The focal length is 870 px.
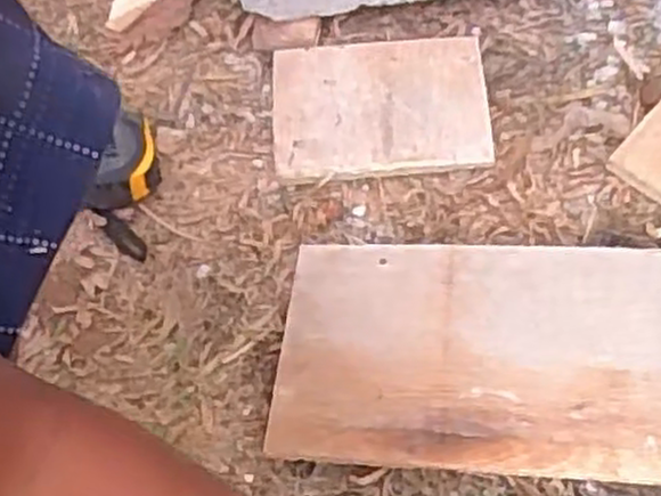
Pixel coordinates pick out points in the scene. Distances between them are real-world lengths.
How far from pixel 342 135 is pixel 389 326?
0.647ft

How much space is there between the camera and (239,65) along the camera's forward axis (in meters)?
0.827

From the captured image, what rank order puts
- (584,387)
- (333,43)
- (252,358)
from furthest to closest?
1. (333,43)
2. (252,358)
3. (584,387)

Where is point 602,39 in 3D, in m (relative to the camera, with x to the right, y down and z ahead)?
(0.241, -0.183, 0.793)

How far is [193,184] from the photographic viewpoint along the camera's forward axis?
75.9 centimetres

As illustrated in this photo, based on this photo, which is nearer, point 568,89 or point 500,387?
point 500,387

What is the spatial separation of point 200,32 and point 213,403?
1.216ft

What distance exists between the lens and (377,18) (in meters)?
0.827

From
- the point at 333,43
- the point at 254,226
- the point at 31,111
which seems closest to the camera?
the point at 31,111

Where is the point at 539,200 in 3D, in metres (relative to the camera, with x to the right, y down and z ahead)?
(0.170, -0.038, 0.710)

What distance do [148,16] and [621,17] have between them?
43.6 cm

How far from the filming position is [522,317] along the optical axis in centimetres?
63.0

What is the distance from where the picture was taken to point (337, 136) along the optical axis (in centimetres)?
76.1

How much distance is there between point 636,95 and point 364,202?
9.68 inches

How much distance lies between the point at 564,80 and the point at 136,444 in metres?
0.569

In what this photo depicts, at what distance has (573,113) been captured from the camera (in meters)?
0.742

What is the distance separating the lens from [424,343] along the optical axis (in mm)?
628

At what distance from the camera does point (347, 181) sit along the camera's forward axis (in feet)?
2.429

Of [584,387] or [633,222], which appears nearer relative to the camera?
[584,387]

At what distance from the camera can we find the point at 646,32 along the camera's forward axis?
31.05 inches

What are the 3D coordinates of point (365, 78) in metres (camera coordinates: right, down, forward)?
(0.031, -0.146, 0.781)

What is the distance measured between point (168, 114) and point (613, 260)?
1.361ft

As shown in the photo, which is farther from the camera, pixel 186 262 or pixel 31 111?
pixel 186 262
